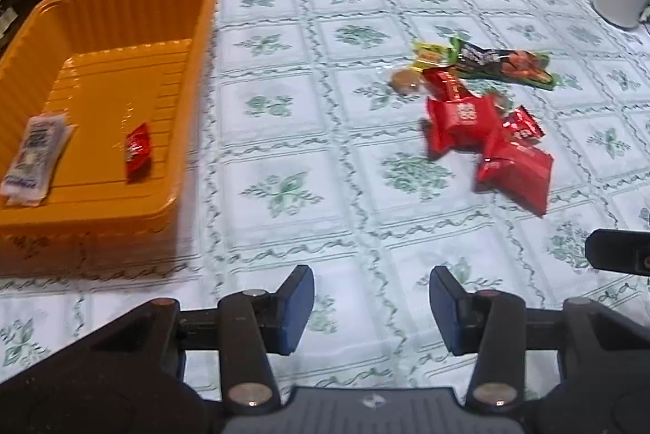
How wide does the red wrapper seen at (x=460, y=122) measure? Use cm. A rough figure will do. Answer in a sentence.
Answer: Edge to edge, the red wrapper seen at (x=460, y=122) spans 4 centimetres.
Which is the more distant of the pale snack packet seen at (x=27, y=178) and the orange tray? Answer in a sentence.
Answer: For the pale snack packet seen at (x=27, y=178) versus the orange tray, the deeper object is the orange tray.
